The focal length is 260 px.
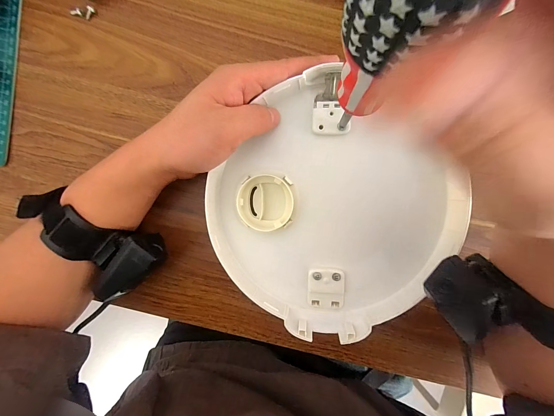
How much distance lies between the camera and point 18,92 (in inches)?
10.25

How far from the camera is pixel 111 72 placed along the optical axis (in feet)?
0.841

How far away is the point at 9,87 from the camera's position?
0.259m

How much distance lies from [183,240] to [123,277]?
0.217ft

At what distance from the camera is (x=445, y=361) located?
0.907ft

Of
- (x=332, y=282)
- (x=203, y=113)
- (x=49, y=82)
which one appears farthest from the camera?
(x=49, y=82)

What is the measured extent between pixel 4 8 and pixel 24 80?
6.7 cm

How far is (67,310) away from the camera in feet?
0.766

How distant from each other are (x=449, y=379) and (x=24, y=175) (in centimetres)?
49.0

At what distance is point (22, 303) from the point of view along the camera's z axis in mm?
210

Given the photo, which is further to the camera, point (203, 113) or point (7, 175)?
point (7, 175)

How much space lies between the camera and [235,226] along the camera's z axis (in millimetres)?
244

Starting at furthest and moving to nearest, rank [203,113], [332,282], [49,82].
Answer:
[49,82], [332,282], [203,113]

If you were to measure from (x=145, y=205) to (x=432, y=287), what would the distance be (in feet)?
0.752

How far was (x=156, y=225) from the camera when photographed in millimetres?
268

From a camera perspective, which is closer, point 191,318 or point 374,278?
point 374,278

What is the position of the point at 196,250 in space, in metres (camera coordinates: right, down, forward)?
(-0.085, 0.044, 0.275)

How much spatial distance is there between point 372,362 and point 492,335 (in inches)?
4.45

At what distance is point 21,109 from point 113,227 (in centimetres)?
17.0

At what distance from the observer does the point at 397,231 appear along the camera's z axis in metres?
0.227

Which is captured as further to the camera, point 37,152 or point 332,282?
point 37,152

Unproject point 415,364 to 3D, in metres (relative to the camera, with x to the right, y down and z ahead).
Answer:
(0.147, 0.165, 0.277)

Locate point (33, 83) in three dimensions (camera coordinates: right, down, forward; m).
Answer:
(-0.241, -0.124, 0.259)
